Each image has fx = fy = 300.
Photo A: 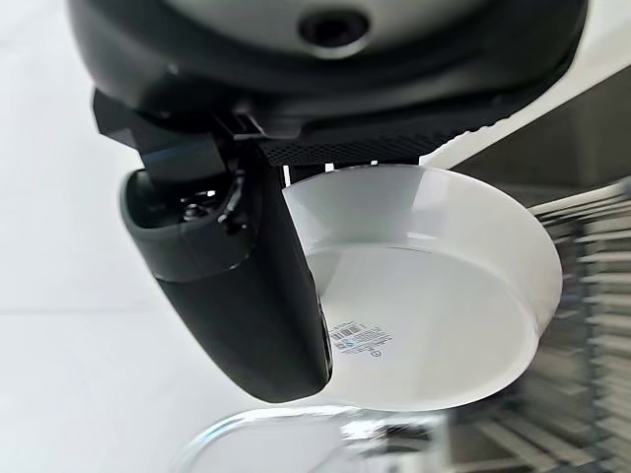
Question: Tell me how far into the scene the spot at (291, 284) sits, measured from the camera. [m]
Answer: I'd estimate 0.067 metres.

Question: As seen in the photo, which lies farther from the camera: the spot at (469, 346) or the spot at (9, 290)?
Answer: The spot at (9, 290) is the more distant one.

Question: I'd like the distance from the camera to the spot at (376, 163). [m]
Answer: The depth is 0.097 metres.

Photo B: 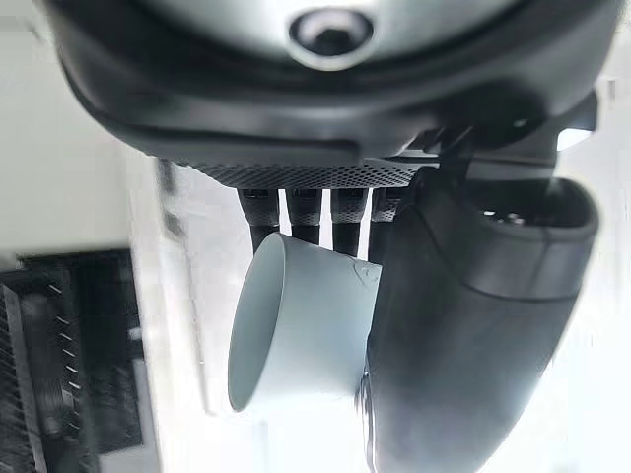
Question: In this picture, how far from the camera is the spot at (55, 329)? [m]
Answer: Maybe 0.501 metres.

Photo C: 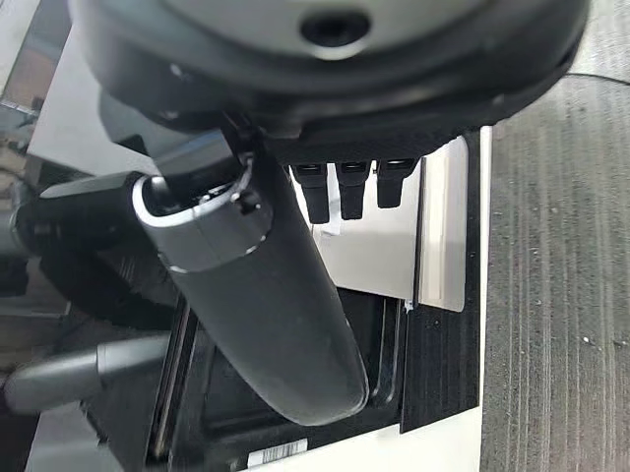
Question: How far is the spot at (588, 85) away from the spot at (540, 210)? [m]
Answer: Roughly 0.274 metres.

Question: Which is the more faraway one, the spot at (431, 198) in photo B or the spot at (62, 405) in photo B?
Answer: The spot at (62, 405) in photo B sits farther back.

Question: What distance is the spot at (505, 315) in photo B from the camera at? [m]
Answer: I'd estimate 0.060 metres.

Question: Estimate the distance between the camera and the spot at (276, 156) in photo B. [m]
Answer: Roughly 0.064 metres from the viewpoint.

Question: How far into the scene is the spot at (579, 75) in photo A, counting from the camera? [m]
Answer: It's about 0.163 metres away.

